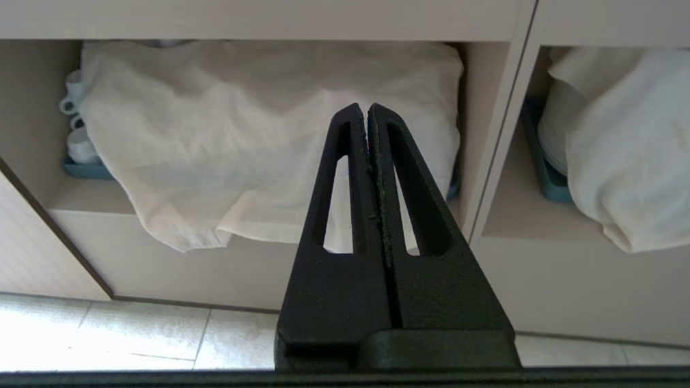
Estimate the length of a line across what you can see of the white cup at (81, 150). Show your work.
Physical span ≈ 7.1 cm
Opposite edges: (72, 131), (87, 163)
Span in pixels = √((87 - 72)² + (163 - 131)²) = 35 px
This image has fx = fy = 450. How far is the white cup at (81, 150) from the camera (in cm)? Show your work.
Depth = focal length × physical span / span in pixels = 450 × 7.1 / 35 = 91.3 cm
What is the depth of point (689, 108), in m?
0.64
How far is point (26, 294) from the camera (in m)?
1.16
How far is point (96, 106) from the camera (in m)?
0.83
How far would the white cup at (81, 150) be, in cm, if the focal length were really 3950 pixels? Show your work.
Depth = focal length × physical span / span in pixels = 3950 × 7.1 / 35 = 801.3 cm
